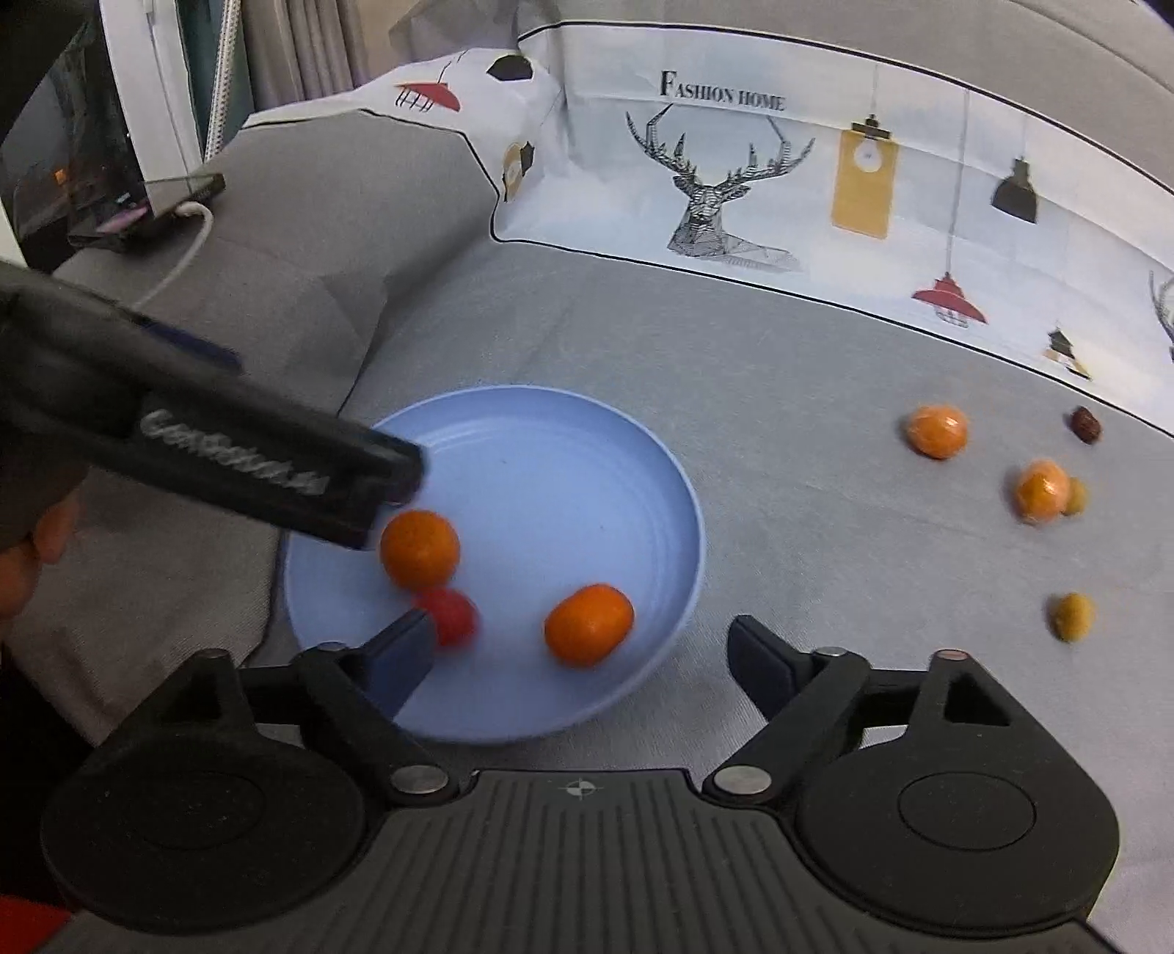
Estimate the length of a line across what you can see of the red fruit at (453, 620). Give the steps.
True size: about 2.8 cm
Edge pixels: (433, 588), (467, 642)
Apparent size = sqrt((467 - 433)^2 + (642 - 588)^2) = 64 px
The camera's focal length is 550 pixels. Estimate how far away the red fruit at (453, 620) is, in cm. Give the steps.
Depth = focal length * true size / apparent size = 550 * 2.8 / 64 = 24.1 cm
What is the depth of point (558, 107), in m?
0.487
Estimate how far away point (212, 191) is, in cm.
23.4
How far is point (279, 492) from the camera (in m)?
0.101
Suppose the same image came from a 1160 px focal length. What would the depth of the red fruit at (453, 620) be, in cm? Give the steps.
Depth = focal length * true size / apparent size = 1160 * 2.8 / 64 = 50.8 cm
